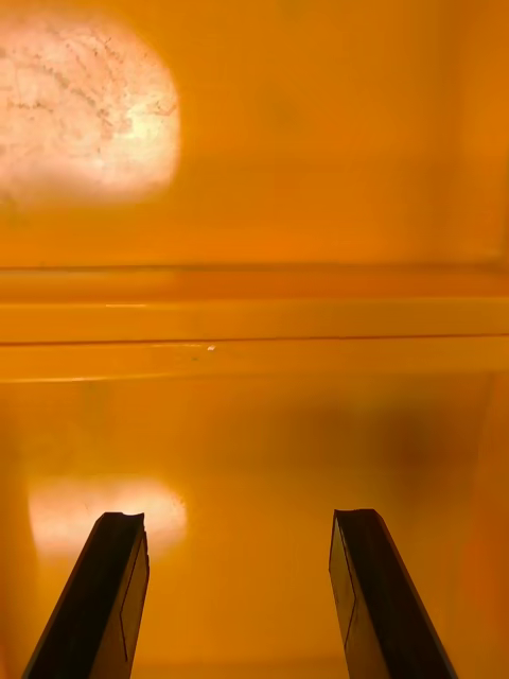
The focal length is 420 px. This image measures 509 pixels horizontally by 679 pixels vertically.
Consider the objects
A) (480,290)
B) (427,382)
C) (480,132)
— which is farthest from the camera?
(427,382)

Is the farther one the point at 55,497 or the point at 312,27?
the point at 55,497

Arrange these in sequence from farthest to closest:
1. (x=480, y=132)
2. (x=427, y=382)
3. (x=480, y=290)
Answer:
(x=427, y=382) > (x=480, y=132) > (x=480, y=290)

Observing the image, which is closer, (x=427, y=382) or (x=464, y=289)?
(x=464, y=289)

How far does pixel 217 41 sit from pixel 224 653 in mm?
360

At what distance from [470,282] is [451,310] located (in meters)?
0.045

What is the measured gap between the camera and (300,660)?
0.927 feet

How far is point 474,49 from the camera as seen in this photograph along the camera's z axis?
0.625 ft

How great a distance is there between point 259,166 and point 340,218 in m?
0.048

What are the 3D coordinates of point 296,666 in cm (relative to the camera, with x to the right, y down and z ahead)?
(3.6, 23.2, 28.4)

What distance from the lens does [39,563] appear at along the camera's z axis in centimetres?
25.5

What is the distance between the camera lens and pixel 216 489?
245 mm

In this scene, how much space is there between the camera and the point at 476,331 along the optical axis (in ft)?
0.517

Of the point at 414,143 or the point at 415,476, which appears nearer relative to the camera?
the point at 414,143

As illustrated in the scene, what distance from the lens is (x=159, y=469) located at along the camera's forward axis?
0.240 m

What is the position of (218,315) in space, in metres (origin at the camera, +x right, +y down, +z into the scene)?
(-0.009, -0.005, 0.153)

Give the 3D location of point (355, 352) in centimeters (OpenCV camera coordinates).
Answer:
(4.2, 0.9, 15.9)

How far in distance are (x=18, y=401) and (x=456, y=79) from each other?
27.5 centimetres

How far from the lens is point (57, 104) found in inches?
7.47

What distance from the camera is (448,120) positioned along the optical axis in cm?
19.8

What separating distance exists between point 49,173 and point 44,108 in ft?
0.093

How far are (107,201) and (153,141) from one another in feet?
0.117

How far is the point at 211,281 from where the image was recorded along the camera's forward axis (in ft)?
0.665
